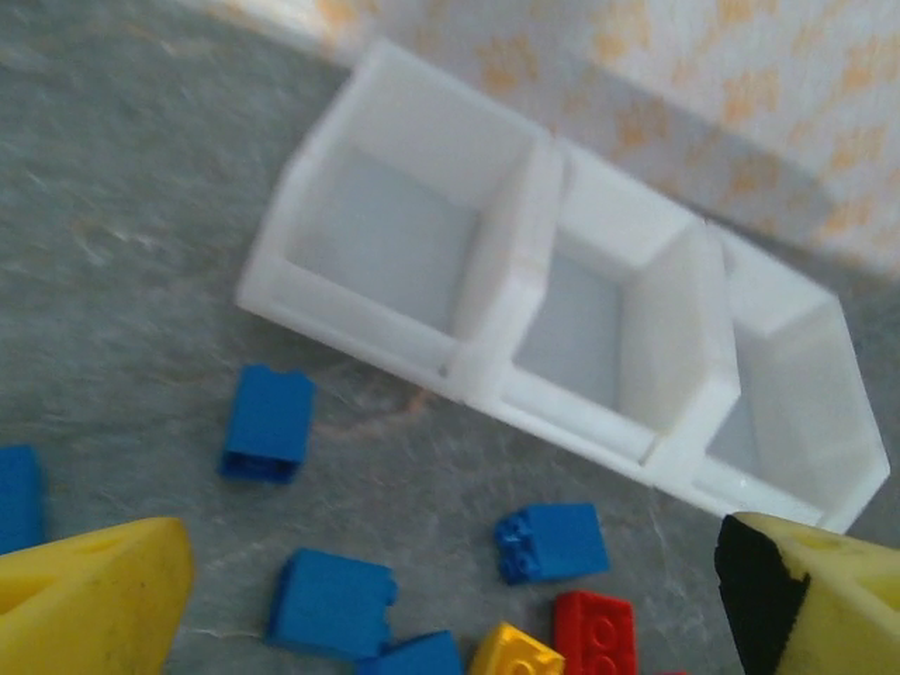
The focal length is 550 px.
(1) Seen from the camera, does reaching the blue lego @ <549, 542> from its left put the hand between the blue brick @ <332, 601> and the blue lego @ <549, 542>?
Solution: Yes
(2) If you scatter-plot the objects' pixel coordinates on matplotlib's default y-up axes without inverting them, which of the blue lego @ <549, 542> or the small yellow lego @ <508, 653> is plotted lower?
Solution: The blue lego
(3) If a vertical crop line were drawn between the blue brick @ <332, 601> and the blue lego @ <549, 542>, which side, right or left, should you keep to retain the blue brick @ <332, 601>?
Solution: Left
